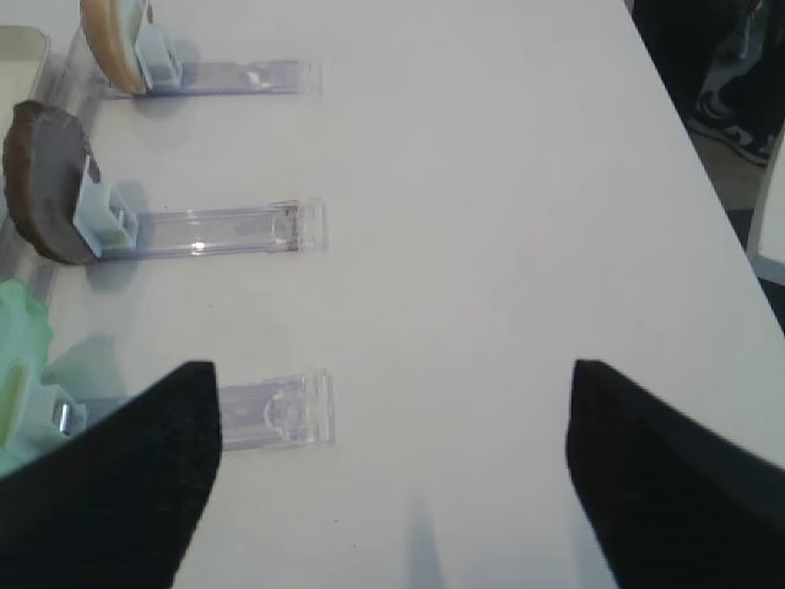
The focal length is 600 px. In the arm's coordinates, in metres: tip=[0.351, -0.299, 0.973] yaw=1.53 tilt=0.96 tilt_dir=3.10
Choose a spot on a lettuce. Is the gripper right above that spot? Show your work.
Lettuce: at (19, 369)
Where the gripper would land: (390, 556)
Error right in the image ~ -0.176 m
Error up in the image ~ 0.073 m
Image right, in the arm's axes = (cos(yaw), sin(yaw)) = (cos(1.53), sin(1.53)) = (0.041, 0.999)
Image up, in the arm's axes = (-sin(yaw), cos(yaw)) = (-0.999, 0.041)
Move = error right * image right + error up * image up = -0.176 * (0.041, 0.999) + 0.073 * (-0.999, 0.041) = (-0.080, -0.173) m
Goal = tip + move = (0.351, -0.299) + (-0.080, -0.173) = (0.271, -0.472) m
Distance to move = sqrt((-0.080)**2 + (-0.173)**2) = 0.191 m
Lined up (within 0.02 m)? 0.191 >= 0.02, so no
